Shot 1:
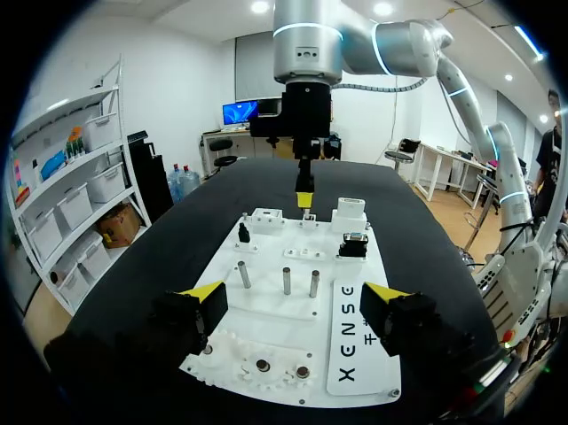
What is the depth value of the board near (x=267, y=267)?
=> 25.1cm
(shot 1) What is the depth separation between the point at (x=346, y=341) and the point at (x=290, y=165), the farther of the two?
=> 56.4cm
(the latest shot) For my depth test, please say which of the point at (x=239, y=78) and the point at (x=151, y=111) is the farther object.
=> the point at (x=239, y=78)
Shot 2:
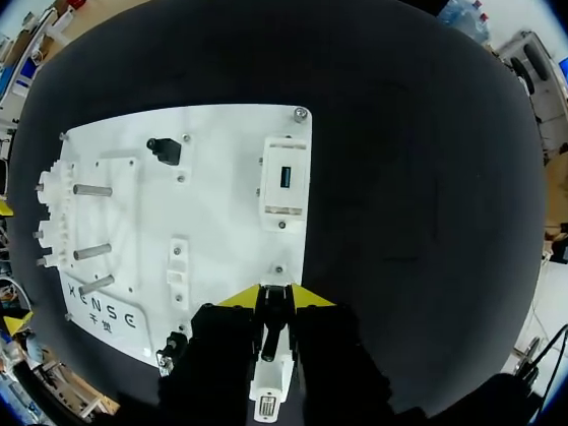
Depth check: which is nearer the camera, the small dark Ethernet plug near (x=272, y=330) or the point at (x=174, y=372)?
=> the point at (x=174, y=372)
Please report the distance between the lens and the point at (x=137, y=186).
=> 14.7cm
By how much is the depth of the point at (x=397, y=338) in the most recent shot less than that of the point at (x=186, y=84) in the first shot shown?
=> 161.2cm
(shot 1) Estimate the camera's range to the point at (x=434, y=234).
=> 31.3cm
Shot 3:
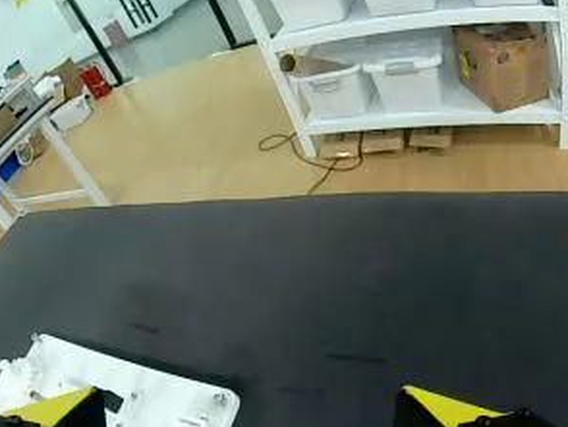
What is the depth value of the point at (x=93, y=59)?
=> 326.2cm
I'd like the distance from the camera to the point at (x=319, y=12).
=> 128.7cm
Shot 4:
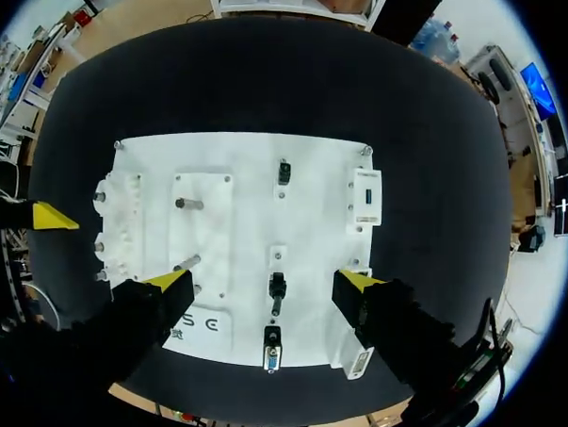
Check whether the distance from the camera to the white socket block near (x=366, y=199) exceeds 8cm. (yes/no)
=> yes
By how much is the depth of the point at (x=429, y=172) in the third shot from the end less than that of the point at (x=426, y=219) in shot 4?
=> 4.4cm
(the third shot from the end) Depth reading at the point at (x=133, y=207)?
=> 14.4cm
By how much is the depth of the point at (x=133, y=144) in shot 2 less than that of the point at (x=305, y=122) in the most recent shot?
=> 4.0cm
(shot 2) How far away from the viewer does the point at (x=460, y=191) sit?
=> 15.2cm
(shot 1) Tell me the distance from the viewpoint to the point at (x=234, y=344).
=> 14.6cm
